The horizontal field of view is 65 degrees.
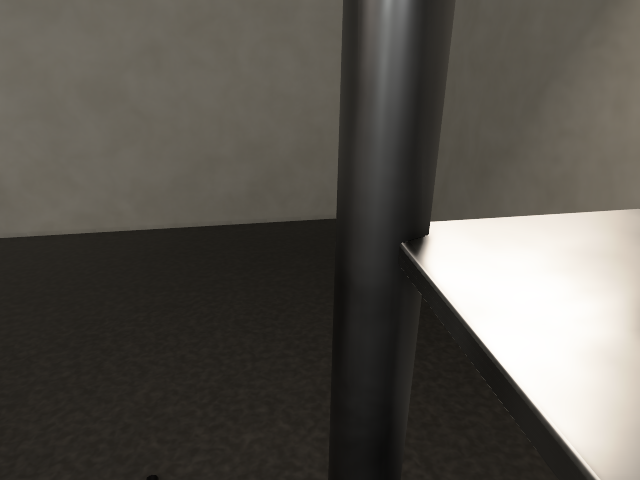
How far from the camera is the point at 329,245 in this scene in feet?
15.046

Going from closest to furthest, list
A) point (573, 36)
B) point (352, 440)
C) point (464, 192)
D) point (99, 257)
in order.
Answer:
1. point (352, 440)
2. point (573, 36)
3. point (464, 192)
4. point (99, 257)

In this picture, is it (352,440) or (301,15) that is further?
(301,15)

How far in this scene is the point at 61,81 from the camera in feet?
13.761

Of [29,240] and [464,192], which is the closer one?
[464,192]

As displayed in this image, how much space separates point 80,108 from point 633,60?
4063 mm

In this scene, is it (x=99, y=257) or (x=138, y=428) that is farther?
(x=99, y=257)

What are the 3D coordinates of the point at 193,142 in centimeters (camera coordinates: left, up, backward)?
(116.8, 90.1, -460.7)

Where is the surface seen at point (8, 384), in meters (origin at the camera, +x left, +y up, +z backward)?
(1.758, -0.815, -2.815)

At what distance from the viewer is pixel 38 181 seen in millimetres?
4483

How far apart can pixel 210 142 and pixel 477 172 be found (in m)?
2.472

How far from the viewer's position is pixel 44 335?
324.5 centimetres

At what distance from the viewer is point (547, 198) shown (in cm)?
267.7

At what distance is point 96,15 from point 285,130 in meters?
1.813

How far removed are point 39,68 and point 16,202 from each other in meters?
1.227

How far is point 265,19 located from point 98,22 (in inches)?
53.69

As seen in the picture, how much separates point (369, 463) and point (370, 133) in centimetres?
19.5

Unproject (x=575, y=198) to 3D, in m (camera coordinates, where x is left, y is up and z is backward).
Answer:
(-1.262, 0.205, -2.463)

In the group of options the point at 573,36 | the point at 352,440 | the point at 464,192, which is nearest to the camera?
the point at 352,440

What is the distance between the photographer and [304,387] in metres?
2.831

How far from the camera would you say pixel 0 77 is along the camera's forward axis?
409.6 centimetres

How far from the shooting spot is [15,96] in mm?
4174

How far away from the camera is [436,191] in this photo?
4070mm
